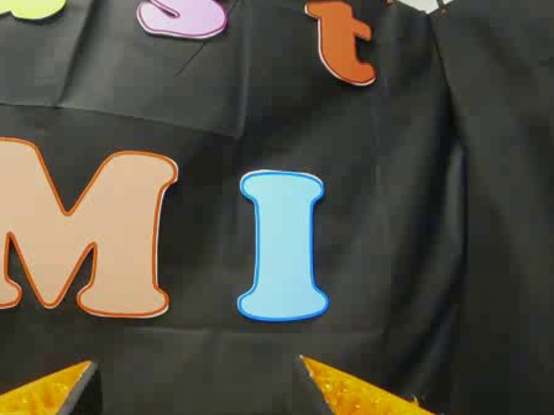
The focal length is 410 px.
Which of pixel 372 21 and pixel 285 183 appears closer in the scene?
pixel 285 183

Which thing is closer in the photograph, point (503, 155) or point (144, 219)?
point (144, 219)

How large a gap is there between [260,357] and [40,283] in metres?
0.389

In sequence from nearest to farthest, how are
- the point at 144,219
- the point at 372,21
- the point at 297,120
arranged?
the point at 144,219 → the point at 297,120 → the point at 372,21

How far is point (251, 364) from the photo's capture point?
0.630 metres

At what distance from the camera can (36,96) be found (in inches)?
21.65

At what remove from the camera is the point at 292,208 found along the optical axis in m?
0.712

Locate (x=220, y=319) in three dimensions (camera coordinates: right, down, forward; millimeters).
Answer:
(-87, 210, 628)

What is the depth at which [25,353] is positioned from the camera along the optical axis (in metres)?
0.503

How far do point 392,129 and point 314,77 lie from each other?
22.3cm

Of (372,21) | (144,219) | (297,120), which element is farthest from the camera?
(372,21)

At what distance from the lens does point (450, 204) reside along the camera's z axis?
2.904 ft

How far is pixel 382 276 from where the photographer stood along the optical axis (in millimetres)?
771

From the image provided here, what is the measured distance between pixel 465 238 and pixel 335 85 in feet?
1.671

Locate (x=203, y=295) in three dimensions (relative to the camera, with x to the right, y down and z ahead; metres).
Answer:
(-0.116, 0.165, 0.626)

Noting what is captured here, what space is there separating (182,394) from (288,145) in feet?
1.771

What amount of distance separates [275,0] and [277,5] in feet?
0.063

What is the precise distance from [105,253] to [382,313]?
1.781 ft

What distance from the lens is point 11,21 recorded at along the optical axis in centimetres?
54.2

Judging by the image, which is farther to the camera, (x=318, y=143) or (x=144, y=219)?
(x=318, y=143)

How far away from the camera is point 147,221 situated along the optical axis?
1.973 ft

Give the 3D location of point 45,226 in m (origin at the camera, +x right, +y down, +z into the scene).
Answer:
(-0.351, 0.036, 0.531)

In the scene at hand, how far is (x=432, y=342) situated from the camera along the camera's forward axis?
806 millimetres
